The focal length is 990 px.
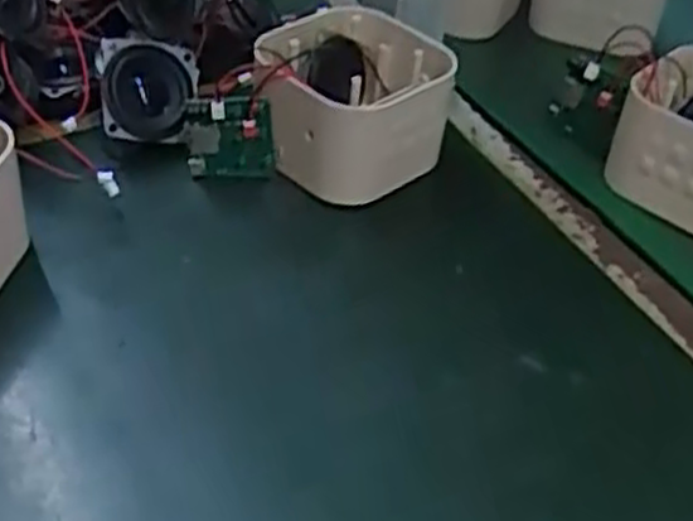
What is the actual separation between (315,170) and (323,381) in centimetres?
13.2

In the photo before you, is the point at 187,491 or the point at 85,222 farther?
the point at 85,222

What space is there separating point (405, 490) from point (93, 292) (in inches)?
6.90

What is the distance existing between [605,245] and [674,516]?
0.161 m

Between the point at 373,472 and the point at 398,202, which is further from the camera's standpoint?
the point at 398,202

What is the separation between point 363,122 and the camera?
0.495m

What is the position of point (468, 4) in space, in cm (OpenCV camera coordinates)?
(8.0, -16.9, 67.1)

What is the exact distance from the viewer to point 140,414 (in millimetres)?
402

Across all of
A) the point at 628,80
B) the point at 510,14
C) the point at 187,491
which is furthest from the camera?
the point at 510,14

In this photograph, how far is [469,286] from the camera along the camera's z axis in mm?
480

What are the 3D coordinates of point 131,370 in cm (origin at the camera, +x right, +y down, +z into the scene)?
(-9.3, 4.7, 42.3)

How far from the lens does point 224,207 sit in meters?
0.517

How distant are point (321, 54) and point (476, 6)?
0.204 m

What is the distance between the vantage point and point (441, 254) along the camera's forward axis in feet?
1.630

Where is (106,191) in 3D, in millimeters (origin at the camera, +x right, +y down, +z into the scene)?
(-120, -34, 493)

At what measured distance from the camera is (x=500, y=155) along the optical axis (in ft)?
1.848

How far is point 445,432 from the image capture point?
1.335 feet

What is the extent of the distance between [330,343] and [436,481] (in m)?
0.081

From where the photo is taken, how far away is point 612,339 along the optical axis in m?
0.462

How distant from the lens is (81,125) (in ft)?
1.767

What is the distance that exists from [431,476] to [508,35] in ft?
1.332

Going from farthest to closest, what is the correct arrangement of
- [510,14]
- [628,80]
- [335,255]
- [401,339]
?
1. [510,14]
2. [628,80]
3. [335,255]
4. [401,339]

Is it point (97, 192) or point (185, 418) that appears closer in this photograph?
point (185, 418)
